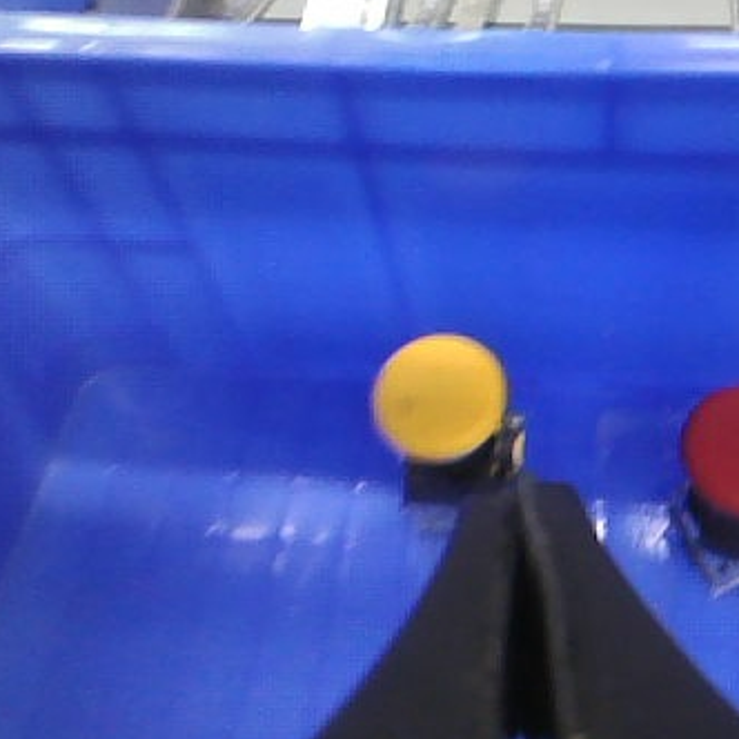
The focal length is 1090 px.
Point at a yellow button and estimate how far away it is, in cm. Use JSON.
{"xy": [441, 392], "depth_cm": 30.2}
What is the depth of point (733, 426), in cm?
29.2
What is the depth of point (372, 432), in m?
0.38
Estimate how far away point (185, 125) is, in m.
0.29
